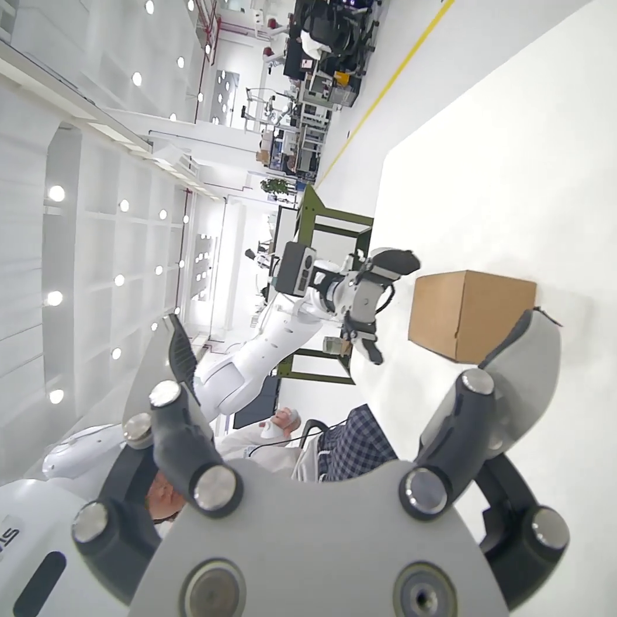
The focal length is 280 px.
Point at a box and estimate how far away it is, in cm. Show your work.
Pixel: (461, 314)
Opposite edges: (462, 362), (479, 272)
Size in the image = sqrt((479 - 462)^2 + (362 - 272)^2) = 92 px
Real size: about 8.5 cm
Distance = focal length * real size / size in the image = 280 * 8.5 / 92 = 25.9 cm
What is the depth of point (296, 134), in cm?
480.8
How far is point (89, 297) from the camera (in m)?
3.920
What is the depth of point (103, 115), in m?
3.365
